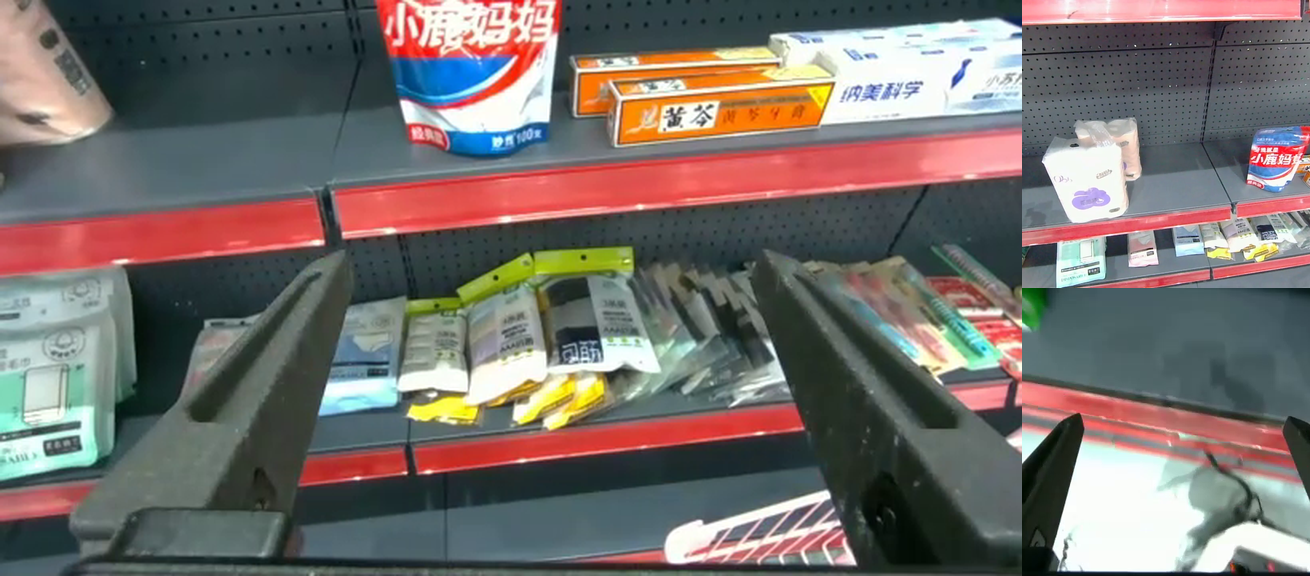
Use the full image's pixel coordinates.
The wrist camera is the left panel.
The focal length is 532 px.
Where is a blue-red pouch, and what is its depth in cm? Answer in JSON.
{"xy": [472, 70], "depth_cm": 40.6}
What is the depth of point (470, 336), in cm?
80.7
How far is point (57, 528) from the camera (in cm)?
98.7
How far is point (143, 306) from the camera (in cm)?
85.3
